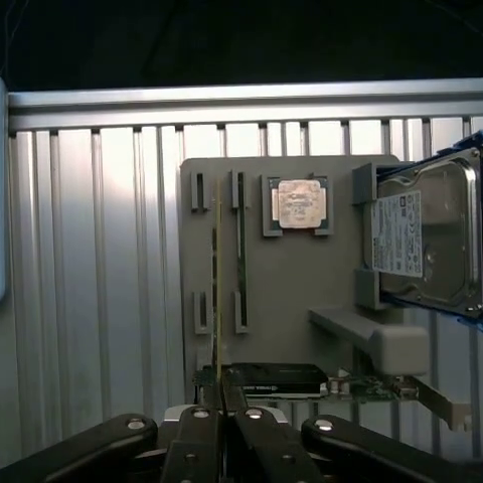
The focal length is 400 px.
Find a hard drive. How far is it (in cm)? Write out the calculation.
Location: (436, 236)
Opposite edges: (433, 158), (436, 309)
Span in the image = sqrt((436 - 433)**2 + (309 - 158)**2) = 151 px
True span ~ 10.3 cm
Depth = focal length * true span / span in the image = 400 * 10.3 / 151 = 27.3 cm
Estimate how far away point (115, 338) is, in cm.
37.6
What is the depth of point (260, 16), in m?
1.187
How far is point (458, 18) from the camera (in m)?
1.239
